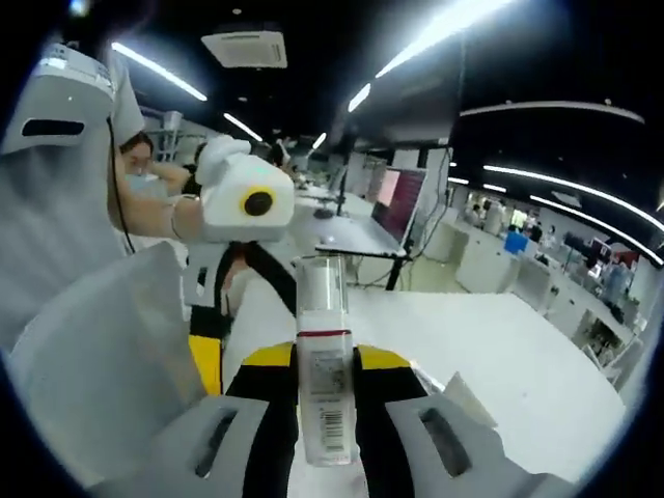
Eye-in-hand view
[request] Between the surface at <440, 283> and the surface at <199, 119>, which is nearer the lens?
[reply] The surface at <440, 283>, by the look of it.
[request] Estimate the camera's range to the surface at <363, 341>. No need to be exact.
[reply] The camera is 0.4 m from the surface at <363, 341>.
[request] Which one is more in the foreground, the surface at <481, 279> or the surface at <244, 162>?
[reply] The surface at <244, 162> is nearer.
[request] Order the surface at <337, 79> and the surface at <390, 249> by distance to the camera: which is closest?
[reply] The surface at <390, 249> is closest.
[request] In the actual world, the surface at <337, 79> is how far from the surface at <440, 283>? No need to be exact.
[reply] That's roughly 3.2 m.
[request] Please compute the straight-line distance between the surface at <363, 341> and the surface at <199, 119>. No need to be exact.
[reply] About 5.6 m, straight-line.
